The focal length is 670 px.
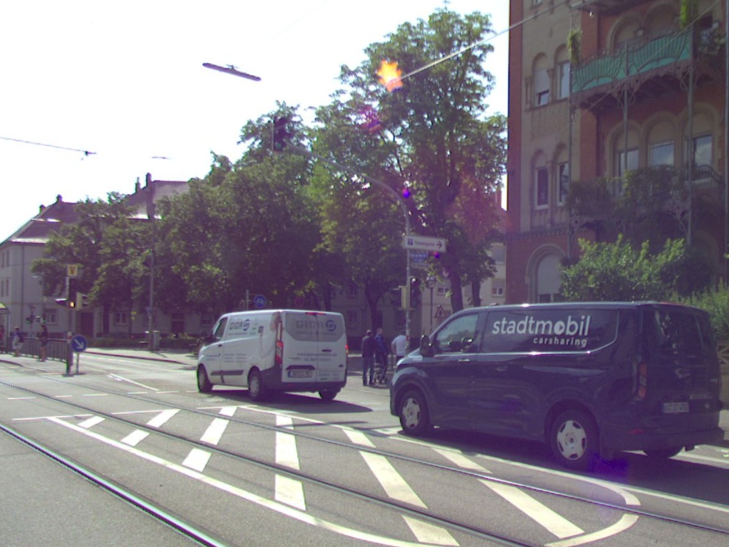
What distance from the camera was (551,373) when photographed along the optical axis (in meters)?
7.68

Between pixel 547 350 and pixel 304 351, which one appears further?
pixel 304 351

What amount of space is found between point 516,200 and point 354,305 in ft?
140

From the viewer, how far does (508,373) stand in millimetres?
8276

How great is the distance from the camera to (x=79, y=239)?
2908 inches

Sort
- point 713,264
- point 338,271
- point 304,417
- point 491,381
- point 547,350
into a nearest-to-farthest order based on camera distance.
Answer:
point 547,350
point 491,381
point 304,417
point 713,264
point 338,271

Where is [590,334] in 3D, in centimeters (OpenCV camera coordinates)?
(259, 67, 743)

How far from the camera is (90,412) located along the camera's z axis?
13665 millimetres

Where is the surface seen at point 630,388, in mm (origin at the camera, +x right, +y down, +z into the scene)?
(2812, 1176, 6744)

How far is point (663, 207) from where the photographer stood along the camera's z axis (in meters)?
18.9

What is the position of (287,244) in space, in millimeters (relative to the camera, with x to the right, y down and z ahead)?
(-3802, -1389, 35496)

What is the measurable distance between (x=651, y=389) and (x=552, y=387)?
130cm

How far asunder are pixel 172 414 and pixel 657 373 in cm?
936

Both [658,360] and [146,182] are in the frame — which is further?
[146,182]

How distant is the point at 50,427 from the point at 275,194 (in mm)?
26609

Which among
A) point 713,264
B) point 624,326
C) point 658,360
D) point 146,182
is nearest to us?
point 658,360

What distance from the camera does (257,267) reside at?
36087 millimetres

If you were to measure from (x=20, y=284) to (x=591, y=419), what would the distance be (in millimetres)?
78901

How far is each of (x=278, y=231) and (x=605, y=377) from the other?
99.1 ft

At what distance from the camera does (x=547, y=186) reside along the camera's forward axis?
3009 cm

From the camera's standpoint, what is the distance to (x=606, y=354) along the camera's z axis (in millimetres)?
7114

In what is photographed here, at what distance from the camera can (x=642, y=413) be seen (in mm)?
6618
